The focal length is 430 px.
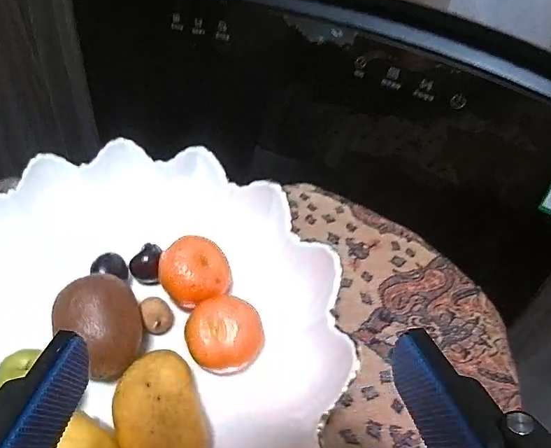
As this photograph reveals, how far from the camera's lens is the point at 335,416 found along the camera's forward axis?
0.245m

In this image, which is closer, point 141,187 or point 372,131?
point 141,187

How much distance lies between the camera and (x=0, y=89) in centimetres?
44.5

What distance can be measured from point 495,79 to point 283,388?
0.255 metres

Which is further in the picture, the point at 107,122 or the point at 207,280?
the point at 107,122

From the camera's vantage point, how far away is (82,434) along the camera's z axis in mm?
177

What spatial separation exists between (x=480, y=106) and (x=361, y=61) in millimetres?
102

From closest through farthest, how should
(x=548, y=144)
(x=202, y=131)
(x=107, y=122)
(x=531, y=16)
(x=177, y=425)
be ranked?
(x=177, y=425) < (x=531, y=16) < (x=548, y=144) < (x=202, y=131) < (x=107, y=122)

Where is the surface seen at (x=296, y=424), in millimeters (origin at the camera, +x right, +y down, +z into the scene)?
(12, 100, 199)

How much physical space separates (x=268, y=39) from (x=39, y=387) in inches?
13.47

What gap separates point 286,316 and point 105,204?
0.156m

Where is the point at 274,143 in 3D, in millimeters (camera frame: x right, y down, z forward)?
(-1, -82, 434)

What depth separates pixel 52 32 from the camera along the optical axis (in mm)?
474

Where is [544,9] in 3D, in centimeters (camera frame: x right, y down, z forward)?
(18.3, -14.0, 22.2)

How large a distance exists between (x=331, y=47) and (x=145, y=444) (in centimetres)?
31.1

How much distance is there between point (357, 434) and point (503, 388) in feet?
0.361

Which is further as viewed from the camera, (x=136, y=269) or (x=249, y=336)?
(x=136, y=269)

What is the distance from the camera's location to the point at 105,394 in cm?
23.7

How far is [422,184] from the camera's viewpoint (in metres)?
0.371

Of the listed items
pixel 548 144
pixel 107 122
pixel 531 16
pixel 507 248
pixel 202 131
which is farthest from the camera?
pixel 107 122

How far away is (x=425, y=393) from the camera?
0.307 ft

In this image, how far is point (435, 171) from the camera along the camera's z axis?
1.168 ft

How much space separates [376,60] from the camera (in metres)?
0.318
